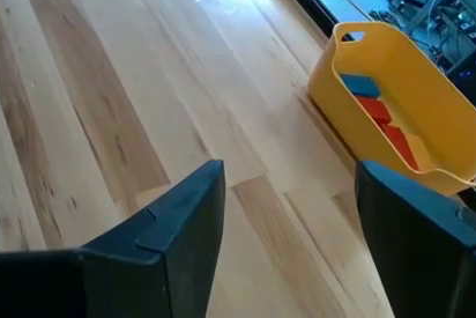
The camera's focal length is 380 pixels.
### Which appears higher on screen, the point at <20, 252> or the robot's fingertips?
the robot's fingertips

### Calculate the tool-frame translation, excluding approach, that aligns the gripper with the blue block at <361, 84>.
right: 0.114 m / down: 0.077 m

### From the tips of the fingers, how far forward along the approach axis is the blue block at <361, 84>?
roughly 0.349 m

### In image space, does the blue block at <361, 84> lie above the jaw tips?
yes

